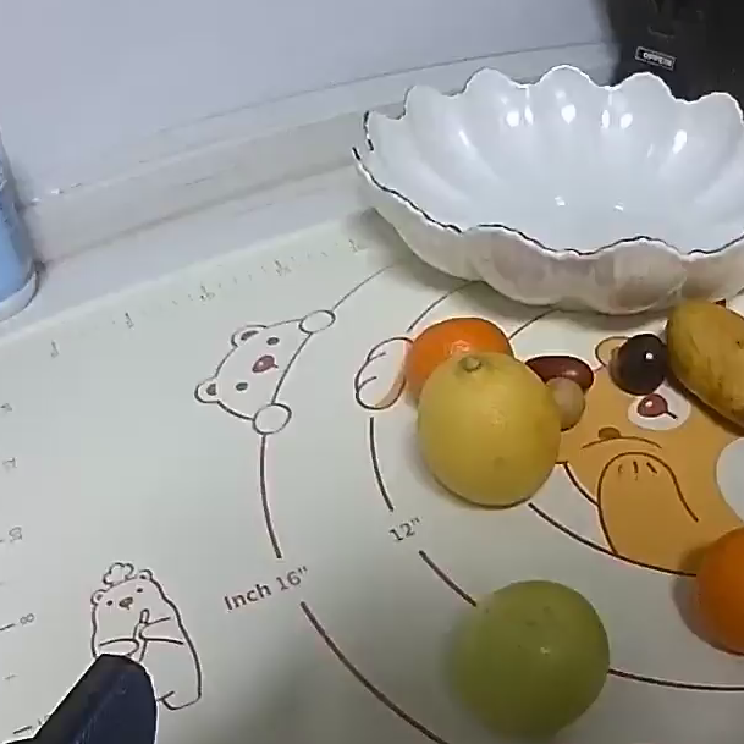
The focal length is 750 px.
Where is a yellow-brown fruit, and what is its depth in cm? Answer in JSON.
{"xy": [726, 362], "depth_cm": 32.0}
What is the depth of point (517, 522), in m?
0.298
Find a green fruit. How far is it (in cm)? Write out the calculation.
Location: (530, 656)
Edges: (471, 712), (590, 604)
Size in pixels = sqrt((590 - 471)**2 + (712 - 604)**2) = 161 px
Real size ~ 5.0 cm
Distance = focal length * real size / size in pixels = 750 * 5.0 / 161 = 23.3 cm
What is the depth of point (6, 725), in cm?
22.8
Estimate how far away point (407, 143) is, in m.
0.467
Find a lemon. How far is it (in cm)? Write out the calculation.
Location: (488, 428)
Edges: (488, 351), (488, 507)
Size in pixels = 507 - 351 = 156 px
Real size ~ 5.9 cm
Distance = focal length * real size / size in pixels = 750 * 5.9 / 156 = 28.4 cm
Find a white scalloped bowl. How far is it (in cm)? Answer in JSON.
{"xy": [580, 189], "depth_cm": 49.8}
